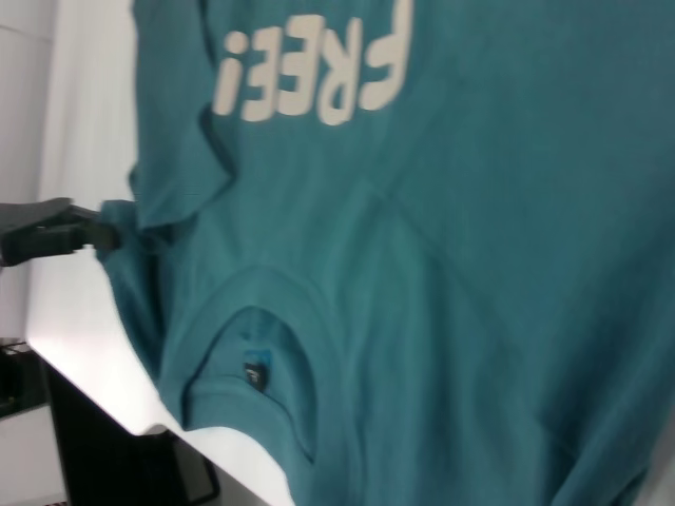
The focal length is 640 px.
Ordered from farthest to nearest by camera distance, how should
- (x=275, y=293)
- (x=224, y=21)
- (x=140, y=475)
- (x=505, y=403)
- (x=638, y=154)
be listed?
1. (x=140, y=475)
2. (x=224, y=21)
3. (x=275, y=293)
4. (x=505, y=403)
5. (x=638, y=154)

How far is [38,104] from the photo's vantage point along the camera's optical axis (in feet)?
2.787

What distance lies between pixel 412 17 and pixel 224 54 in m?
0.181

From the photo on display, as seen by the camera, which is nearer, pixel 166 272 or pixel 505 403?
pixel 505 403

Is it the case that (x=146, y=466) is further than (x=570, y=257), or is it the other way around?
(x=146, y=466)

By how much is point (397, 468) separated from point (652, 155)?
0.160 meters

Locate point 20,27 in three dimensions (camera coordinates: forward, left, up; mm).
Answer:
(840, 421, 298)

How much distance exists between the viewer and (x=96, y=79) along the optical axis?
2.153ft

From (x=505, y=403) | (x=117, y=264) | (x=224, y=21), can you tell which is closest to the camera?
(x=505, y=403)

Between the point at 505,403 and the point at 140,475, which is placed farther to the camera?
the point at 140,475

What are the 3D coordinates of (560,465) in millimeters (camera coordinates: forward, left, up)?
(214, -72, -70)

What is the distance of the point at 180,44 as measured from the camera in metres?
0.472

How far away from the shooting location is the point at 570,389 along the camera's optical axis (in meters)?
0.214

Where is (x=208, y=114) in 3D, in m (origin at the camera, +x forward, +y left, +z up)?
(0.434, 0.091, 0.096)

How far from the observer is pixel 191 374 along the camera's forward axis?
1.423 feet

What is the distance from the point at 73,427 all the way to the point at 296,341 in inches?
22.49

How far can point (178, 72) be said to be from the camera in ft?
1.544

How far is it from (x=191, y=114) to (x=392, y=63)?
0.202m

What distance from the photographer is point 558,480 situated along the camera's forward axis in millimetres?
214

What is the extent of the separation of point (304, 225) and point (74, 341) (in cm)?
42.6

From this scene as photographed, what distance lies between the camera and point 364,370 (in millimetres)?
295

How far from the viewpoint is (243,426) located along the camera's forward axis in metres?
0.382

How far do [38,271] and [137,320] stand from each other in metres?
0.384
